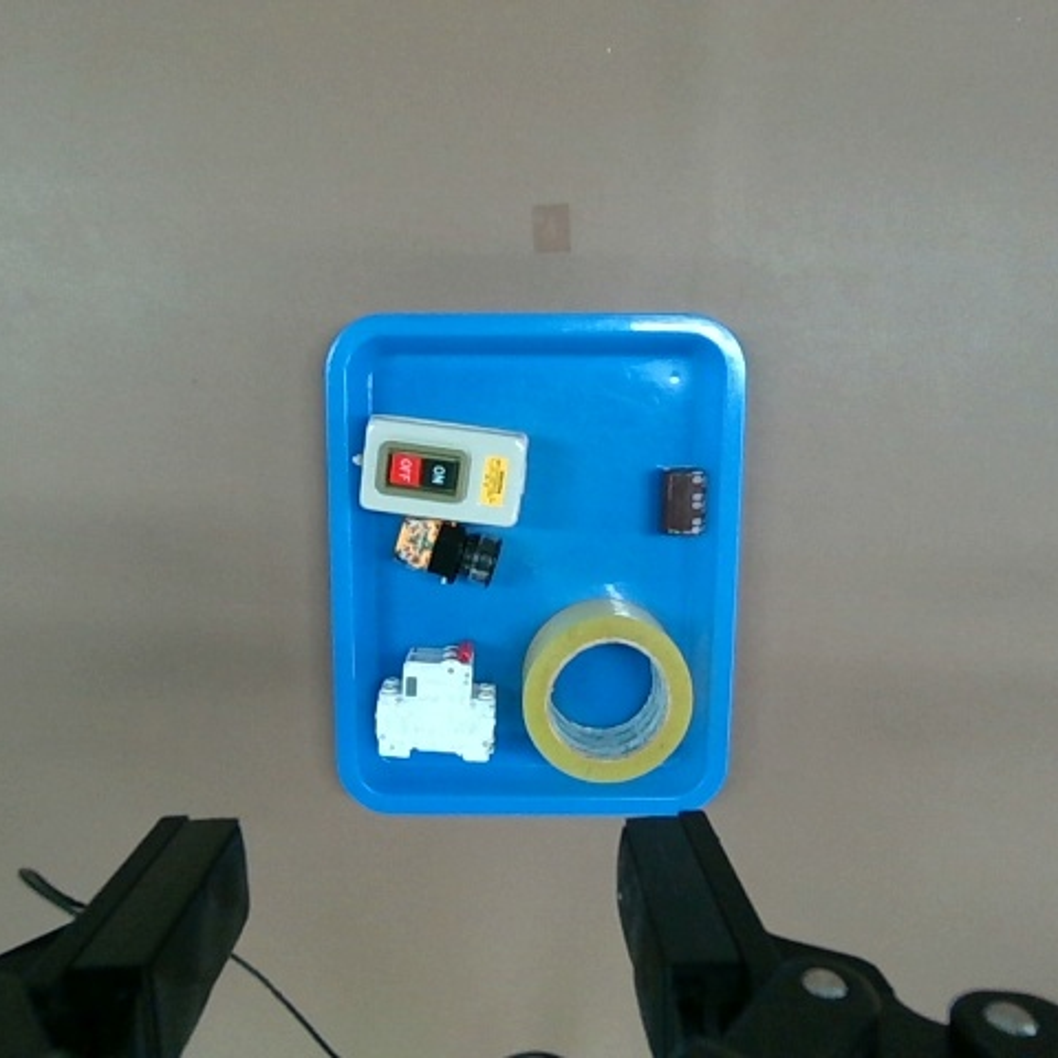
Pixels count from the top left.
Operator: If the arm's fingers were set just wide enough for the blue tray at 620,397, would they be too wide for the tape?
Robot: yes
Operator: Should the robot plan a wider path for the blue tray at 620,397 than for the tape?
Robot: yes
